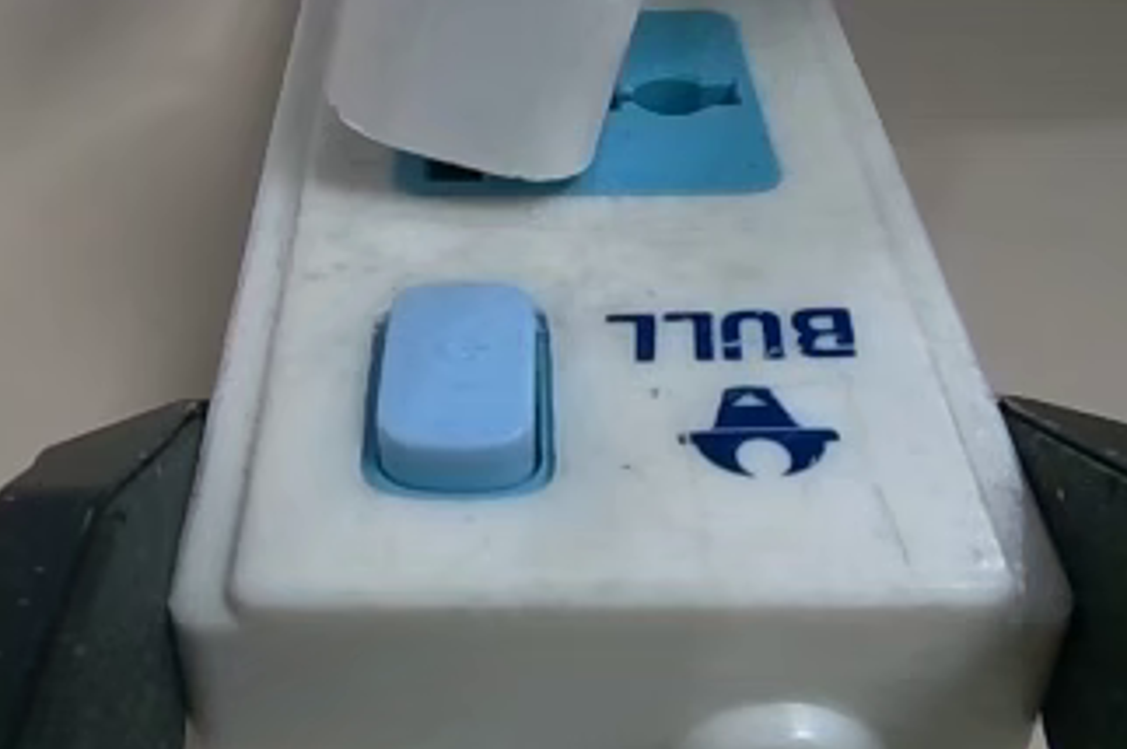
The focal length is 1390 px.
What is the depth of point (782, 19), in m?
0.142
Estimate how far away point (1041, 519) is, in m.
0.091
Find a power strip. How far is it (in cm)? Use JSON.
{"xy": [614, 502], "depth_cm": 9.2}
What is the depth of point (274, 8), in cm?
21.2
